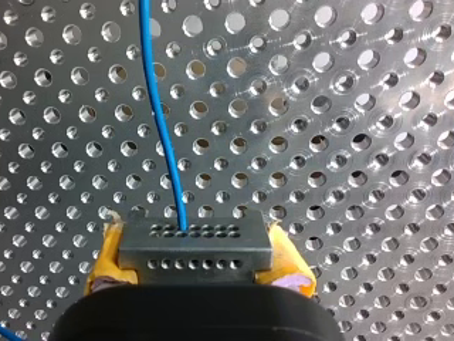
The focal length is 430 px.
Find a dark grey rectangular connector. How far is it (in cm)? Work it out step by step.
Pixel: (213, 253)
Edges: (119, 247), (270, 247)
Size in pixels = 270 − 119 = 151 px
Actual size ≈ 4.0 cm
Depth = focal length × actual size ÷ size in pixels = 430 × 4.0 ÷ 151 = 11.4 cm
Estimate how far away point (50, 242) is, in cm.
27.2
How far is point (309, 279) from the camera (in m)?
0.113
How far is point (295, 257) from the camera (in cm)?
11.9
